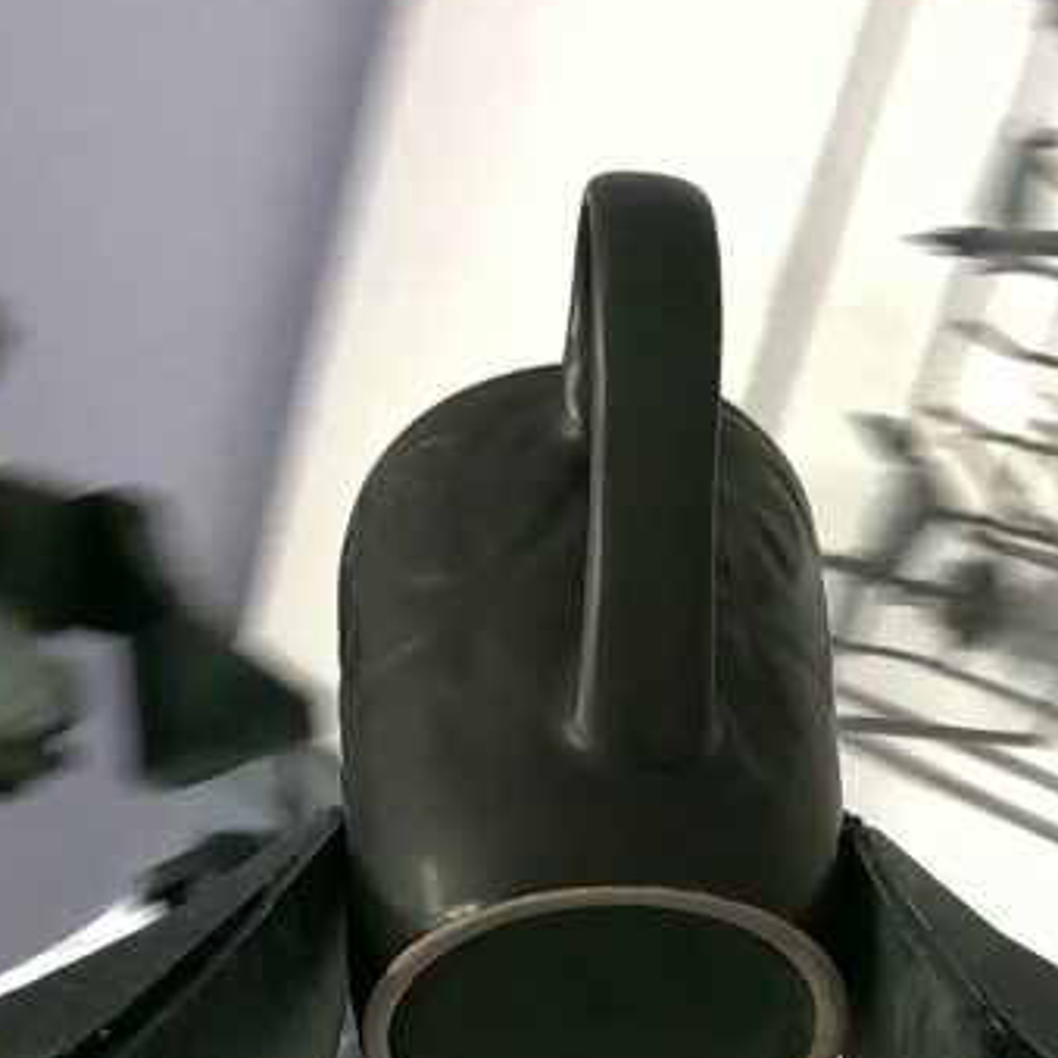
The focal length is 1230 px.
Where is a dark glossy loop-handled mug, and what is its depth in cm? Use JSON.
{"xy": [594, 766], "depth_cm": 11.6}
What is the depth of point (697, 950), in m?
0.12
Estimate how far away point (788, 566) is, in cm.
14.0
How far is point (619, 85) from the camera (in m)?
0.64
